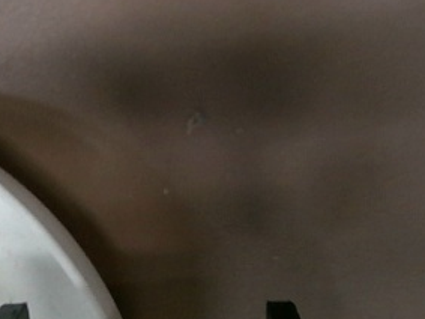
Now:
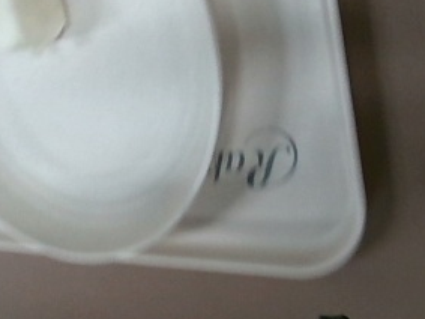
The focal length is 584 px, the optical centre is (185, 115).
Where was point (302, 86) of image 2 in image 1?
out of view
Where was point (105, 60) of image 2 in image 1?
out of view
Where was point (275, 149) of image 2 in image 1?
out of view
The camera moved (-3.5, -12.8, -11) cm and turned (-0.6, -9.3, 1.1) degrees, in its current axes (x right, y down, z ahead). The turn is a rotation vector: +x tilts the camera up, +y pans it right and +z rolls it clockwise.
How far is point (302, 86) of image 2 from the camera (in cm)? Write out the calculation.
Match in image 1: out of view, so can't triangulate
Depth ~ 23.6 cm
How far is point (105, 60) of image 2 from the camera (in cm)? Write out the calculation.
Match in image 1: out of view, so can't triangulate
Depth ~ 28.5 cm
